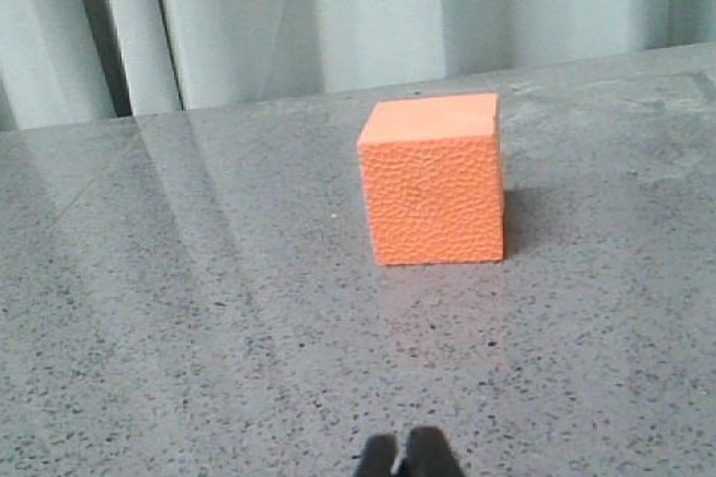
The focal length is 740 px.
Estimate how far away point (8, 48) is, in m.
0.628
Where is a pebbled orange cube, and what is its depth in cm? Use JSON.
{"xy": [431, 168], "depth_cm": 31.4}
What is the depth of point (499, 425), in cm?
23.6
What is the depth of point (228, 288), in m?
0.343
